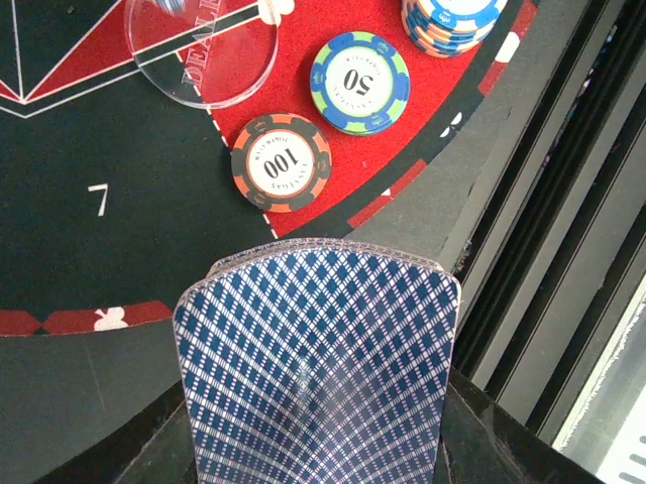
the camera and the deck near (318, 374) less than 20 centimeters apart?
Yes
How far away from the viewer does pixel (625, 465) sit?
About 20.9 centimeters
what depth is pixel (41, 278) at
About 17.1 centimeters
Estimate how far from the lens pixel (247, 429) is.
About 8.0 centimeters
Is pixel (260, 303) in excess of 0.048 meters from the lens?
Yes
